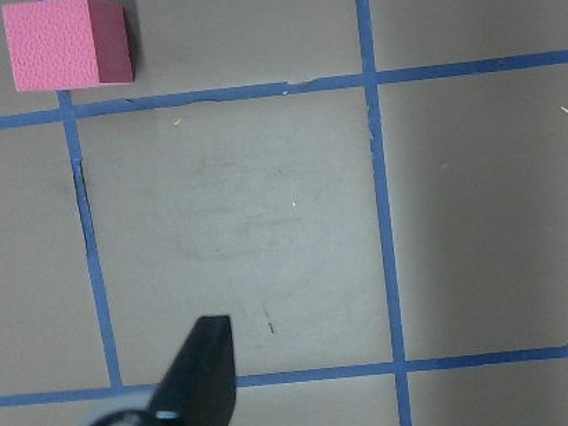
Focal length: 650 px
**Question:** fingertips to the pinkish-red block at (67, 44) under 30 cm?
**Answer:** No

